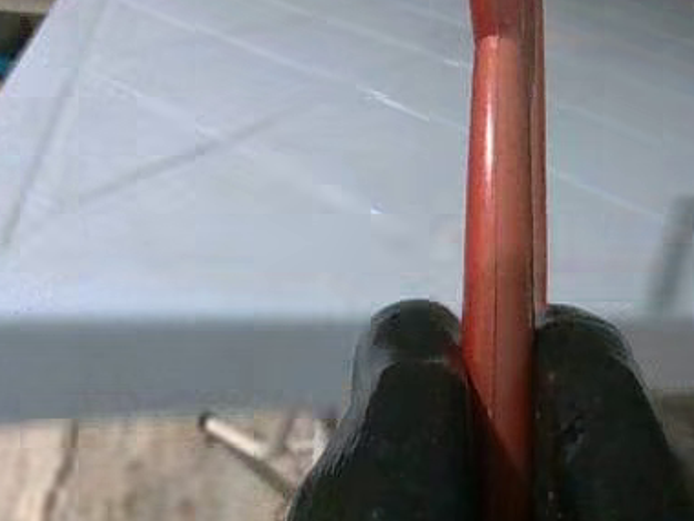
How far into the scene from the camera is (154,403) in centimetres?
21.4

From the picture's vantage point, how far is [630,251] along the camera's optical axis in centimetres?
28.1

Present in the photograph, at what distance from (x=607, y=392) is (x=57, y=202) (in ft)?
0.752

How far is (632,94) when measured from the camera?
1.602ft

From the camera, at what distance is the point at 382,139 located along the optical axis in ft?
1.156

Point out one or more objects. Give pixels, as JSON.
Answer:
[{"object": "hanger", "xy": [499, 101]}]

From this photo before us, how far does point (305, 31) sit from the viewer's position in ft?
1.674

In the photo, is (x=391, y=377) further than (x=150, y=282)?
No

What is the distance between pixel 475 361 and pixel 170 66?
366 mm

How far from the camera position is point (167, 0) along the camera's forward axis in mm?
532

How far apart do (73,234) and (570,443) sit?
0.207m

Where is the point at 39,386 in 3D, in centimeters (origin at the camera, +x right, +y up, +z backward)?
(-7.9, -3.3, -20.1)

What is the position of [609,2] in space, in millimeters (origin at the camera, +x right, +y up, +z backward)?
(292, 286, -806)

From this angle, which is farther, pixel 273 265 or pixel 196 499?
pixel 196 499

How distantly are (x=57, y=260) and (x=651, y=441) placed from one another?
0.651ft

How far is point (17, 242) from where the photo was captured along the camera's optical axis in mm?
233

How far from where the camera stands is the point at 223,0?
555 mm

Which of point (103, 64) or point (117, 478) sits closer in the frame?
point (103, 64)
